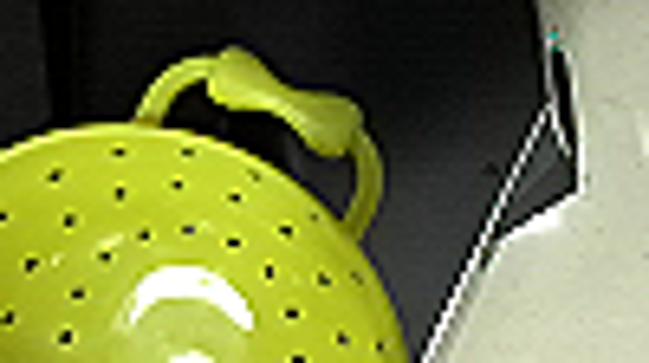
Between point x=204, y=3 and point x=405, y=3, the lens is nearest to point x=405, y=3.
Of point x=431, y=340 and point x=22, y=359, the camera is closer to point x=22, y=359.
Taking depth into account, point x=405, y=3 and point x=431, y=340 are two hundred thirty-six millimetres apart.
